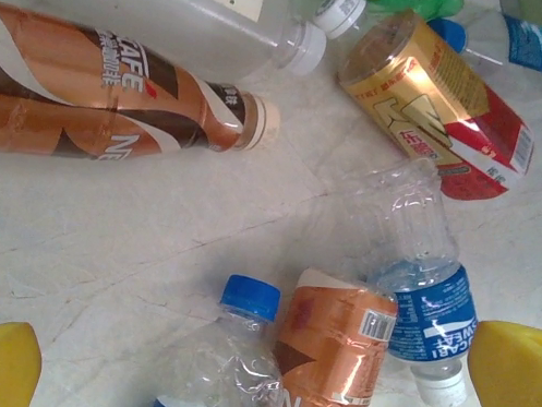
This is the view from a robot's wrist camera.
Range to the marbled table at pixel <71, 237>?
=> Approx. 20.9 centimetres
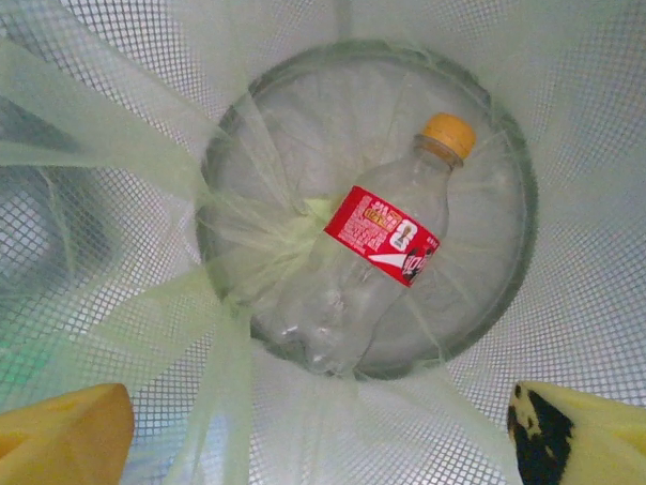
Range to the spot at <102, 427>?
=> Approx. 8.0 centimetres
